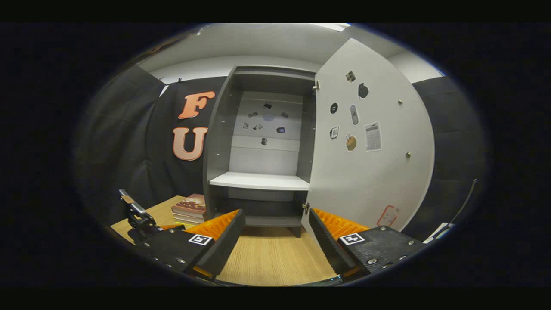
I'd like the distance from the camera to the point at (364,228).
8 centimeters.
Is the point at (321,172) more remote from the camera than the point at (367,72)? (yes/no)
Yes.
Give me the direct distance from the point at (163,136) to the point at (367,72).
138 centimeters.
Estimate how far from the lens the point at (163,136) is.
89 centimeters.
